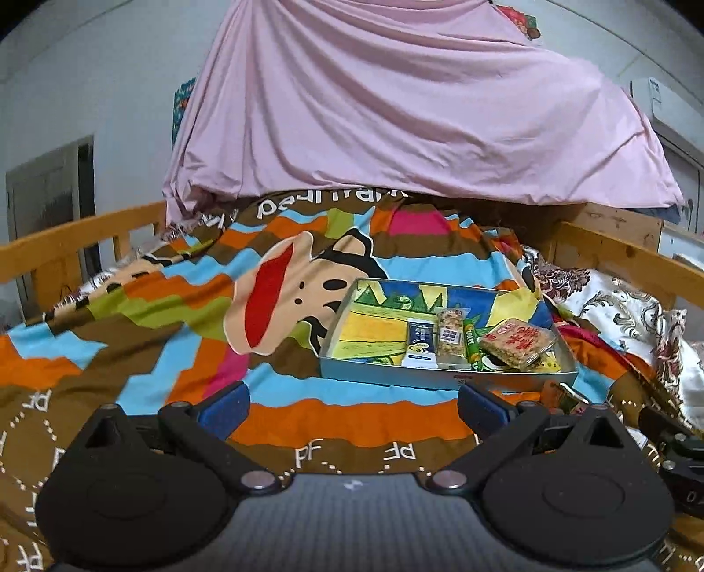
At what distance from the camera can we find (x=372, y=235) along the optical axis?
704 mm

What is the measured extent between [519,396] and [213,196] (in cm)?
90.7

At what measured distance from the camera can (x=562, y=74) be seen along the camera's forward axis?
585mm

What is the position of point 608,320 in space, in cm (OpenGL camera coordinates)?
(43.3, -2.4, -43.6)

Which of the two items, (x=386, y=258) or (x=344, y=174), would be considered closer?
(x=386, y=258)

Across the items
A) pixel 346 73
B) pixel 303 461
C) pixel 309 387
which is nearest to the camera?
pixel 303 461

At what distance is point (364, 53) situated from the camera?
0.748m

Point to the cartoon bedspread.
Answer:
(154,334)

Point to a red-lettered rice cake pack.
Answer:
[517,343]

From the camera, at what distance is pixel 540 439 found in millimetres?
81

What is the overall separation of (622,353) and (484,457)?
448 mm

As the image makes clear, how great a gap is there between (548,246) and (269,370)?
2.732 feet

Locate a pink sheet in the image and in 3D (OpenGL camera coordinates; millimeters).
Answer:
(396, 109), at (109, 525, -756)

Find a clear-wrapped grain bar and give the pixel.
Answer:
[451,338]

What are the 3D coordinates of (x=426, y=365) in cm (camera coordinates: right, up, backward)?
(8.7, -7.3, -39.0)

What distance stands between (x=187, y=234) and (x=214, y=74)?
0.575 m

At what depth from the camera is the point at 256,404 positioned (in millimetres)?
348

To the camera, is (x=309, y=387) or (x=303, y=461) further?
(x=309, y=387)

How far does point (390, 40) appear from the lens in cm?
71.4

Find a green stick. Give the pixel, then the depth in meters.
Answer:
[470,350], 0.447 meters

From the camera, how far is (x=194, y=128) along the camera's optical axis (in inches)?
31.85

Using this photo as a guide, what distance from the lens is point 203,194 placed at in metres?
0.826

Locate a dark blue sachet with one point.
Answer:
(420, 345)
